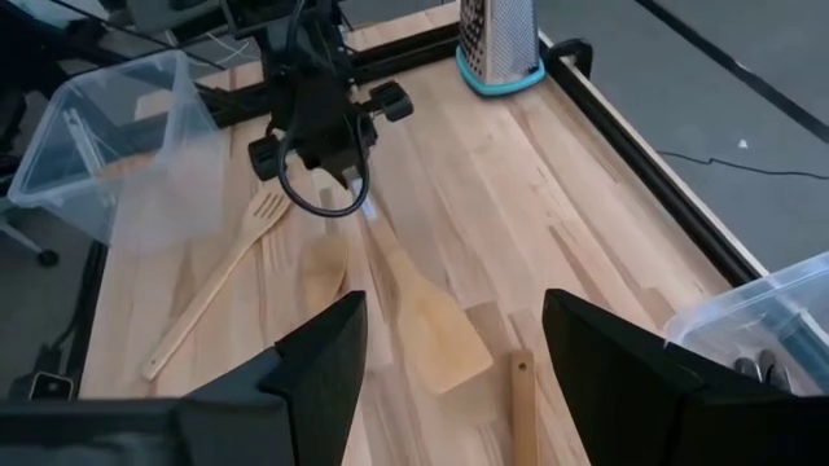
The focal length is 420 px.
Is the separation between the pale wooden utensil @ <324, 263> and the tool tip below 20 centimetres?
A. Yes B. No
B
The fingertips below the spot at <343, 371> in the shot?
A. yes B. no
B
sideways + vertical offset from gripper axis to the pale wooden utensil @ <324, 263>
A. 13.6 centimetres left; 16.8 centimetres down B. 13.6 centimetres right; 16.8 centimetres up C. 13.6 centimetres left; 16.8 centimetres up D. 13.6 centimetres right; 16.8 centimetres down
A
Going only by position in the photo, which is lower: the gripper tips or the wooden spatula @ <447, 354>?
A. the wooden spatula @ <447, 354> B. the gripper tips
A
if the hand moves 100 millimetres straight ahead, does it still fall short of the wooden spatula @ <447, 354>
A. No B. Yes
B
